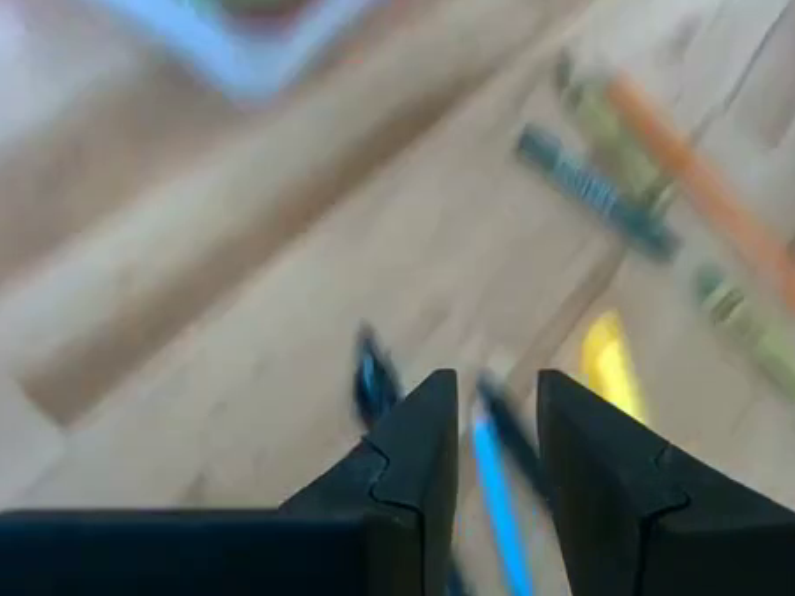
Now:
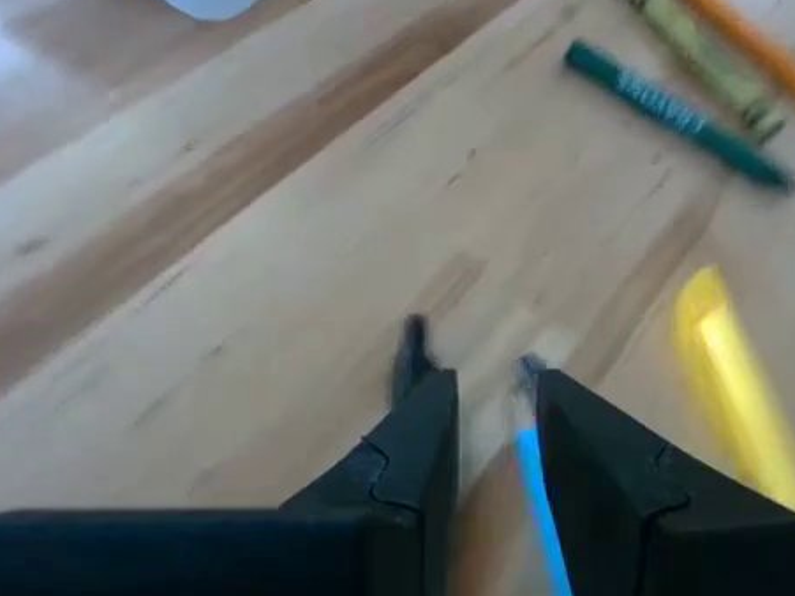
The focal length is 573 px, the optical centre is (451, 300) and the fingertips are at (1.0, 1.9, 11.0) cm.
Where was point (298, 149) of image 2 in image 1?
[319, 207]
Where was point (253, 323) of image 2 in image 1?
[288, 343]
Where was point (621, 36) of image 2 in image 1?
[559, 125]
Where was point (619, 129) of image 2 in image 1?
[553, 202]
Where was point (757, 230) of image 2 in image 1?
[647, 284]
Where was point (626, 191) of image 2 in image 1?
[555, 252]
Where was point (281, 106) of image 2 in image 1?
[305, 172]
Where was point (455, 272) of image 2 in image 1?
[430, 311]
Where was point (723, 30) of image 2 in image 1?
[635, 125]
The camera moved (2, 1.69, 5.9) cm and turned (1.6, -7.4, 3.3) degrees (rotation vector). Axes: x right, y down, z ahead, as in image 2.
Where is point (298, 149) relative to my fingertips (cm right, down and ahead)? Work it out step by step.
Match in image 1: (319, 207)
Lens distortion: small
With the camera's turn undone = (319, 207) rotated by (-1.6, 7.4, -3.3) degrees = (391, 231)
Parallax in x = 391 − 298 = 93 px
Pixels from centre = 391 − 451 = -60 px
Depth = (focal length × move right − pixels from centre × move ahead) ÷ parallax = (573 × 2 − (-60) × 5.9) ÷ 93 = (1146 − (-354)) ÷ 93 = 1500 ÷ 93 = 16.1 cm
Right of the camera = (x − centre x) × depth ÷ focal length = (298 − 451) × 16.1 ÷ 573 = -4.3 cm
Down from the camera = (y − centre y) × depth ÷ focal length = (149 − 300) × 16.1 ÷ 573 = -4.2 cm
Offset = (right, down, depth) − fingertips = (-4.3, -4.2, 16.1) − (1.0, 1.9, 11.0) = (-5.3, -6.1, 5.1) cm
If I closed now, would that point be between the fingertips? no
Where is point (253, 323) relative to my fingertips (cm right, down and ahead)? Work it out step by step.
Match in image 1: (288, 343)
Lens distortion: small
With the camera's turn undone = (288, 343) rotated by (-1.6, 7.4, -3.3) degrees = (368, 365)
Parallax in x = 368 − 253 = 115 px
Pixels from centre = 368 − 451 = -83 px
Depth = (focal length × move right − pixels from centre × move ahead) ÷ parallax = (573 × 2 − (-83) × 5.9) ÷ 115 = (1146 − (-489.7)) ÷ 115 = 1635.7 ÷ 115 = 14.2 cm
Right of the camera = (x − centre x) × depth ÷ focal length = (253 − 451) × 14.2 ÷ 573 = -4.9 cm
Down from the camera = (y − centre y) × depth ÷ focal length = (323 − 300) × 14.2 ÷ 573 = 0.6 cm
Offset = (right, down, depth) − fingertips = (-4.9, 0.6, 14.2) − (1.0, 1.9, 11.0) = (-5.9, -1.3, 3.2) cm
If I closed now, would that point be between the fingertips? no
